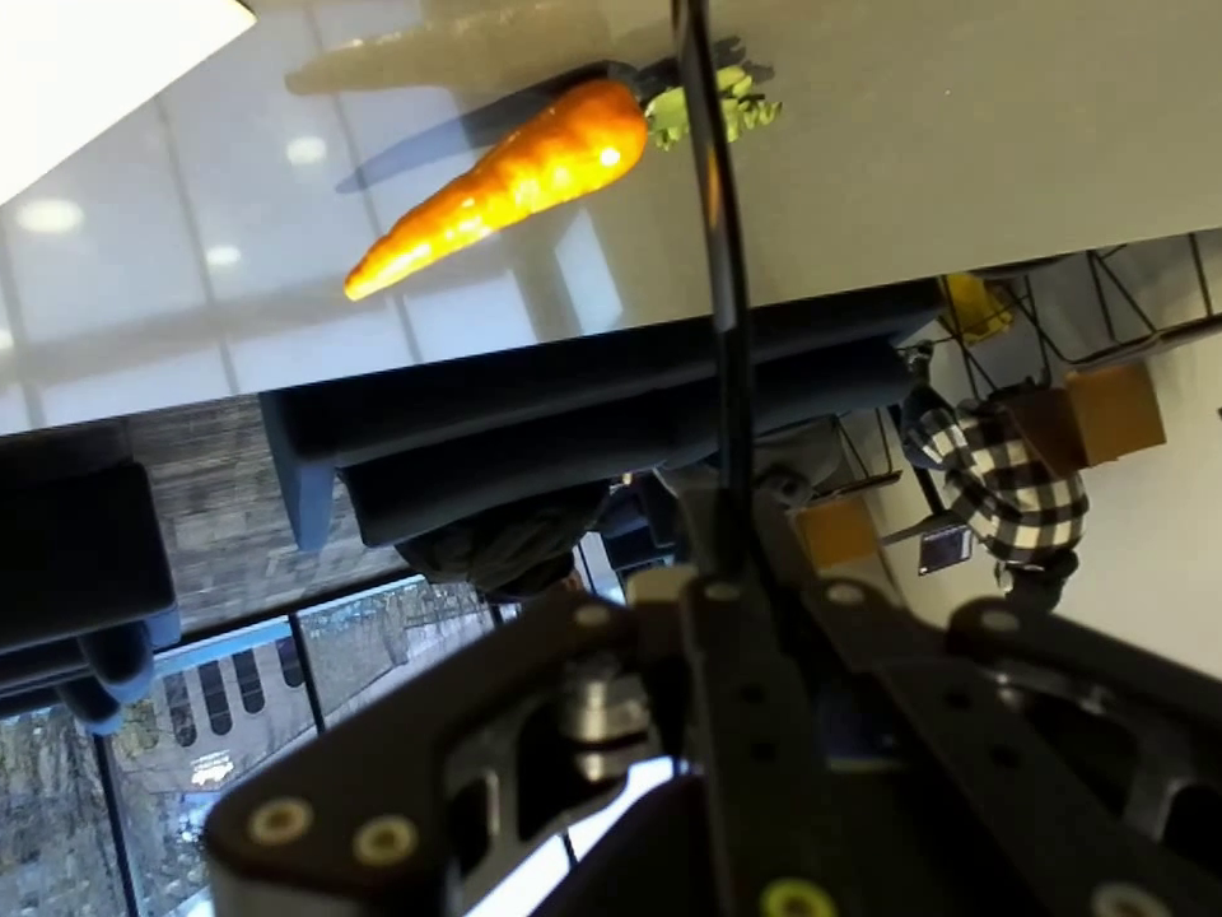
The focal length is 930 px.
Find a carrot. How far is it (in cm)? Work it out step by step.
Pixel: (574, 148)
Edge pixels: (399, 280), (637, 101)
Size in pixels = √((637 − 399)² + (280 − 101)²) = 298 px
Physical size ≈ 11.9 cm
Depth = focal length × physical size ÷ size in pixels = 930 × 11.9 ÷ 298 = 37.1 cm
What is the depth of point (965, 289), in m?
4.127
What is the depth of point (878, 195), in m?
0.606
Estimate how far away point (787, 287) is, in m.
0.727
